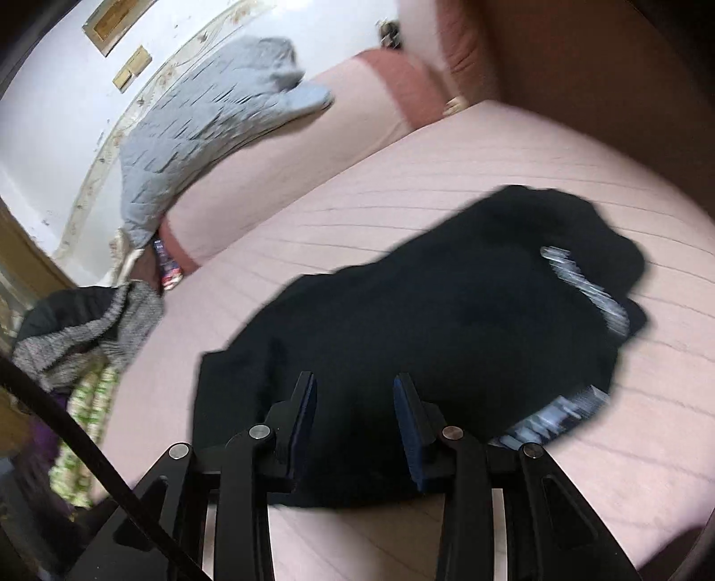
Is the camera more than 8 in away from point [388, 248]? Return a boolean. True
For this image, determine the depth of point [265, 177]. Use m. 0.521
